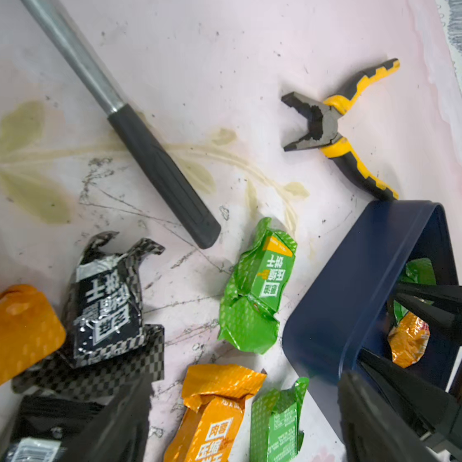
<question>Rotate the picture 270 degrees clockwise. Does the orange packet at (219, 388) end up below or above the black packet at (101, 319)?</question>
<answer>above</answer>
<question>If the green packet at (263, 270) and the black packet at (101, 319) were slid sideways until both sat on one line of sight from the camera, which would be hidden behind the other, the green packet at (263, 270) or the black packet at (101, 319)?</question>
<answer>the green packet</answer>
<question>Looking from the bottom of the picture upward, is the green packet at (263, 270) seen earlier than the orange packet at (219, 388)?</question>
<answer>no</answer>
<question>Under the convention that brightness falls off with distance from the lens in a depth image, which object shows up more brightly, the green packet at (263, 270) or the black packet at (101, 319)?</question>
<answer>the black packet</answer>
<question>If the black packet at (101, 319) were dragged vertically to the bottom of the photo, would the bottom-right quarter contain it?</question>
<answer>no</answer>
